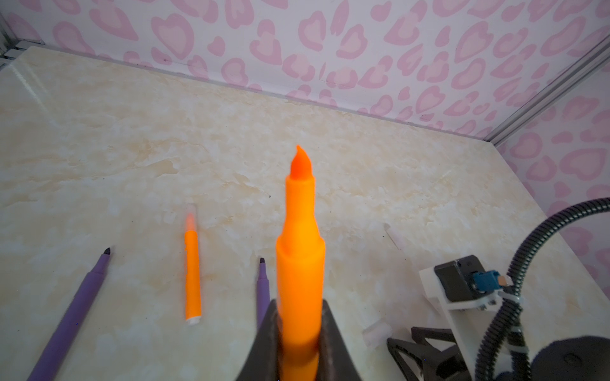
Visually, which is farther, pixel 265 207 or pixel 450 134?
pixel 450 134

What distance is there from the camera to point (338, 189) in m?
0.387

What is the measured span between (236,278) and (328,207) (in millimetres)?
177

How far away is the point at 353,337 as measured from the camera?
0.264 m

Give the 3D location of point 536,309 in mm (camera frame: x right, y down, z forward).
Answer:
(408, 190, 363)

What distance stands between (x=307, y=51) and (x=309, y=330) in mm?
502

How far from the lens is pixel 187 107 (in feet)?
1.303

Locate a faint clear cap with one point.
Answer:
[191,214]

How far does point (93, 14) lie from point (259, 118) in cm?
33.2

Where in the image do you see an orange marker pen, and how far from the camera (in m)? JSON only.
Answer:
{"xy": [192, 267], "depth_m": 0.248}

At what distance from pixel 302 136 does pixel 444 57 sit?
0.376m

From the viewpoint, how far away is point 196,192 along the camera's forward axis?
1.024 ft

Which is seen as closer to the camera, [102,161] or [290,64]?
[102,161]

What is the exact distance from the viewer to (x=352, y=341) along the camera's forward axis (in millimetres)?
262

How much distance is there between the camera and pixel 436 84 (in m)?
0.536

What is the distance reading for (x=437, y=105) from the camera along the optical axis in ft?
1.912

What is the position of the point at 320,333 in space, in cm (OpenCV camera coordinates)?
(0.8, 4.4, 7.0)

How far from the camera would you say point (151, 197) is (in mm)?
291

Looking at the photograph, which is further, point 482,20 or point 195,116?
point 482,20
